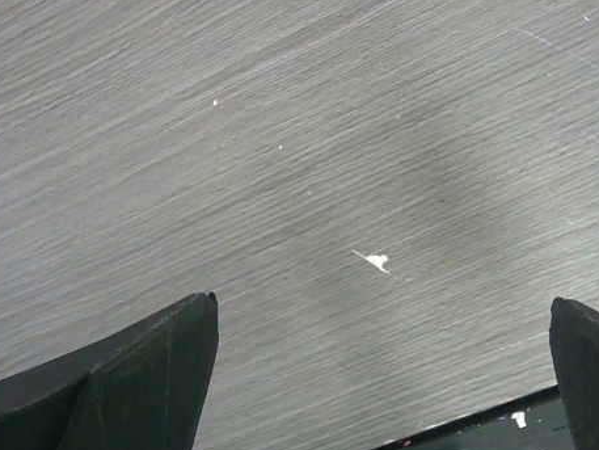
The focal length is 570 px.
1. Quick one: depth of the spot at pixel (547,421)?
Roughly 11.4 in.
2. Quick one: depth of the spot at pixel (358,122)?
Roughly 12.2 in.
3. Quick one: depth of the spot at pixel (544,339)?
Roughly 11.3 in.
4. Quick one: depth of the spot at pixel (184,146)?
Roughly 13.4 in.
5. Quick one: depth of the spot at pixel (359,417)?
Roughly 12.6 in.
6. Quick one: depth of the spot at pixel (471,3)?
Roughly 11.3 in.
